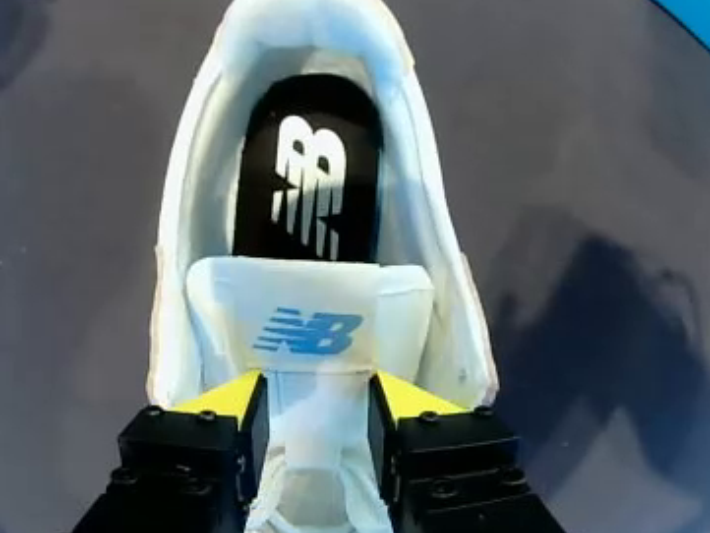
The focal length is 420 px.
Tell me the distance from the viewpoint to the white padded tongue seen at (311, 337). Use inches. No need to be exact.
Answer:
4 inches or so.
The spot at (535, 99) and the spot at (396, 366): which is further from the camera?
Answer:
The farther one is the spot at (535, 99).
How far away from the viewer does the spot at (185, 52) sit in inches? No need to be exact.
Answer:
The depth is 7 inches.
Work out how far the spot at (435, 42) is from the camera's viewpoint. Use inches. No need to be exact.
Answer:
It's about 8 inches away.
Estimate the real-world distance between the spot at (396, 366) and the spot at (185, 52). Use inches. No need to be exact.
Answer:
They're about 8 inches apart.
